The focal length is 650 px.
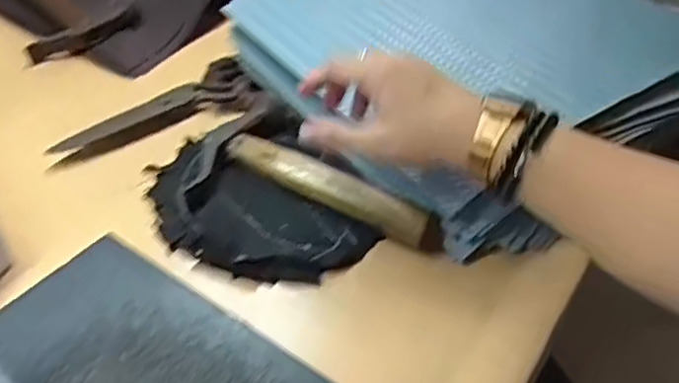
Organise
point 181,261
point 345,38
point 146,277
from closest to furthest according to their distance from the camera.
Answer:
point 146,277 → point 181,261 → point 345,38

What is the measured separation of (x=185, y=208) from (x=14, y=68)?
0.828 ft

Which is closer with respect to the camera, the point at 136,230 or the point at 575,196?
the point at 575,196

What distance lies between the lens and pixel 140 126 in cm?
57.0

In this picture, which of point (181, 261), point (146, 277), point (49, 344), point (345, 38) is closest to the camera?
point (49, 344)

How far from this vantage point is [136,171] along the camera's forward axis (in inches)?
21.01

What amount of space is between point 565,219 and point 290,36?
30.5cm

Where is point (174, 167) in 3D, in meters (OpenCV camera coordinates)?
(-0.137, -0.020, 0.539)

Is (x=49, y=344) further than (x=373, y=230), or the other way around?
(x=373, y=230)

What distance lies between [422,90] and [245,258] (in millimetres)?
176

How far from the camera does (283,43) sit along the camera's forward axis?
584 millimetres

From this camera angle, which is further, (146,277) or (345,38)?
(345,38)

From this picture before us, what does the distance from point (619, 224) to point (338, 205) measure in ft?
0.672

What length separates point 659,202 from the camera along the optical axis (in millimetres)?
388

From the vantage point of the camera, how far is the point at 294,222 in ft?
1.663

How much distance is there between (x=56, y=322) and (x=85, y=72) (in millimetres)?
318

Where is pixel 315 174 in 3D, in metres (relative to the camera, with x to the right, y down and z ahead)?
(-0.019, -0.014, 0.513)

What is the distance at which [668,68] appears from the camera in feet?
2.762

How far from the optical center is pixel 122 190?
0.515 metres

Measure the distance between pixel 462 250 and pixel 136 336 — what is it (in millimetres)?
245

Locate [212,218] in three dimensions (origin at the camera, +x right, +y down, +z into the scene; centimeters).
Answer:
(-9.7, 2.1, 49.8)

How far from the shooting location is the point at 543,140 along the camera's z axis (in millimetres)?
398

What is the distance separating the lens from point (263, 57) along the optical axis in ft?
1.926
